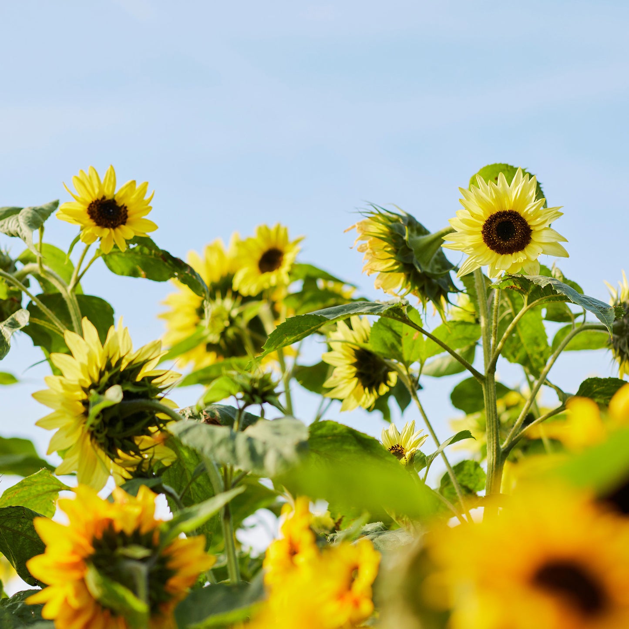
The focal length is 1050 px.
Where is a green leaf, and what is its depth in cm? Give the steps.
Pixel: (321, 319)
Endpoints: (266, 341), (403, 302)
Span in pixels = sqrt((403 - 266)^2 + (341 - 302)^2) = 142 px
Real span: about 14.8 cm
Distance = focal length * real span / span in pixels = 1050 * 14.8 / 142 = 109.4 cm
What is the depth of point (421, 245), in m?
1.251
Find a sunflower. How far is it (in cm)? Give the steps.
Pixel: (99, 407)
Endpoints: (99, 489), (112, 326)
Span in pixels = sqrt((112 - 99)^2 + (489 - 326)^2) = 164 px
Real span: about 13.6 cm
Distance = focal length * real span / span in pixels = 1050 * 13.6 / 164 = 87.1 cm
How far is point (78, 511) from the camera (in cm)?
74.5
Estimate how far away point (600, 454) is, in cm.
57.6
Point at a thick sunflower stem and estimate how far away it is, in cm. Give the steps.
Pixel: (489, 392)
Endpoints: (479, 268), (487, 513)
Span in pixels = sqrt((487 - 479)^2 + (513 - 268)^2) = 245 px
Real span: about 26.0 cm
Distance = focal length * real span / span in pixels = 1050 * 26.0 / 245 = 111.4 cm
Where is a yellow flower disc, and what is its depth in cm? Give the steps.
Pixel: (504, 226)
Endpoints: (444, 237), (560, 234)
Span in pixels = sqrt((560 - 444)^2 + (237 - 234)^2) = 116 px
Real span: about 13.0 cm
Distance = focal length * real span / span in pixels = 1050 * 13.0 / 116 = 117.7 cm
